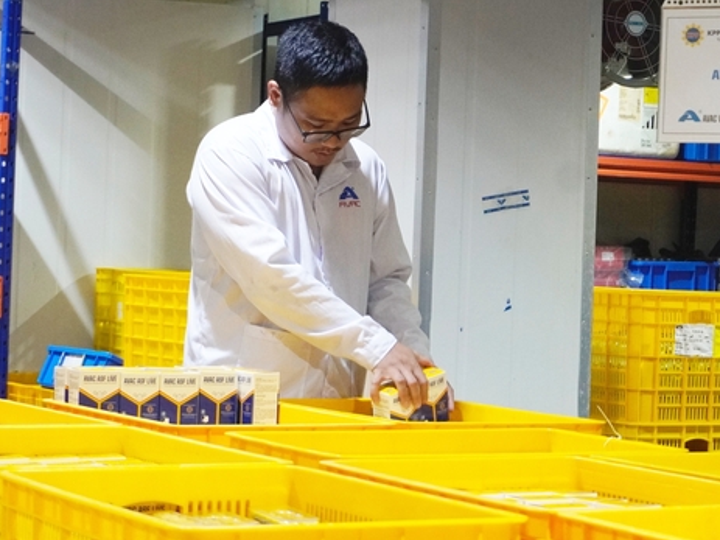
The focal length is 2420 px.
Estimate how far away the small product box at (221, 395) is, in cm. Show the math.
Edge pixels: (218, 366), (218, 424)
Actual span ≈ 10.7 cm
Apparent span = 424 − 366 = 58 px
Depth = focal length × actual span ÷ apparent span = 2420 × 10.7 ÷ 58 = 446.4 cm
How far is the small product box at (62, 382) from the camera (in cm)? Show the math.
Edge pixels: (63, 366), (59, 401)
Actual span ≈ 6.8 cm
Apparent span = √((63 − 59)² + (401 − 366)²) = 35 px
Depth = focal length × actual span ÷ apparent span = 2420 × 6.8 ÷ 35 = 470.2 cm
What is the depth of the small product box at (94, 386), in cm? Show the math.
Edge pixels: (68, 388), (119, 388)
Actual span ≈ 9.6 cm
Apparent span = 119 − 68 = 51 px
Depth = focal length × actual span ÷ apparent span = 2420 × 9.6 ÷ 51 = 455.5 cm
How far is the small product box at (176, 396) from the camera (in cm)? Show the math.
Edge pixels: (179, 368), (179, 424)
Actual span ≈ 10.4 cm
Apparent span = 424 − 368 = 56 px
Depth = focal length × actual span ÷ apparent span = 2420 × 10.4 ÷ 56 = 449.4 cm
